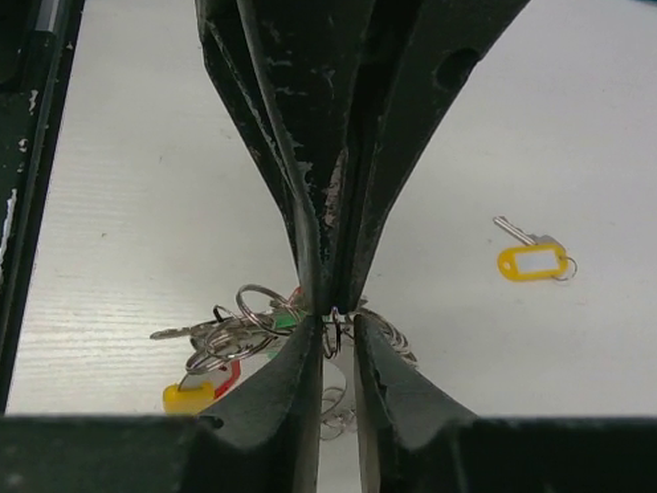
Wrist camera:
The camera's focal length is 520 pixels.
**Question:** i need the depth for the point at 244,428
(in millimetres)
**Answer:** 71 mm

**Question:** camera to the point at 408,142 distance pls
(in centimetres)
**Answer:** 10.1 cm

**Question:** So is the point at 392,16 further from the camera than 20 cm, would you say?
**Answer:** no

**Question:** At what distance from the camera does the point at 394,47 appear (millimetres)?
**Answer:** 84 mm

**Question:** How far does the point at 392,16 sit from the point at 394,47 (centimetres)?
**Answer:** 0.5 cm

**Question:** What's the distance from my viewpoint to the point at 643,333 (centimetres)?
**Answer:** 32.5 cm

